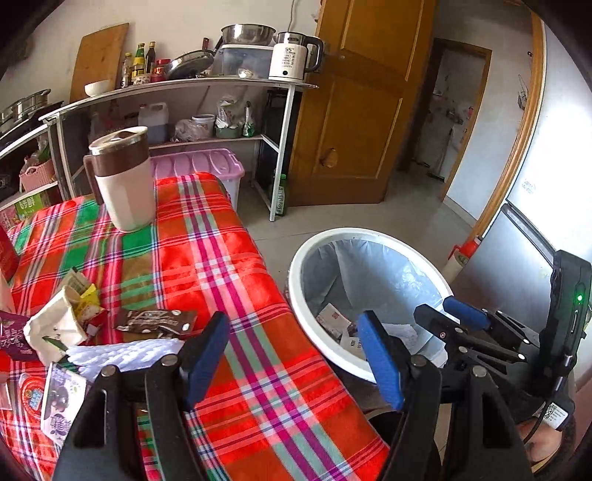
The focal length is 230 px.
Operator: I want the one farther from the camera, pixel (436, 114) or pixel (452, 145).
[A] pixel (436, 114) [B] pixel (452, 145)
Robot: B
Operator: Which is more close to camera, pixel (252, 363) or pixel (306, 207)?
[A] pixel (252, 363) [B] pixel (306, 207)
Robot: A
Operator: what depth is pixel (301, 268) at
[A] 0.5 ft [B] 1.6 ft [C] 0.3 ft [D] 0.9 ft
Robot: D
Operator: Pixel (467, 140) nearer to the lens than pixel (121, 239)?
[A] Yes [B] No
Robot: B
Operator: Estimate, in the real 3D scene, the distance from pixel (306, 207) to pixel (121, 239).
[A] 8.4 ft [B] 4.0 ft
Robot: B
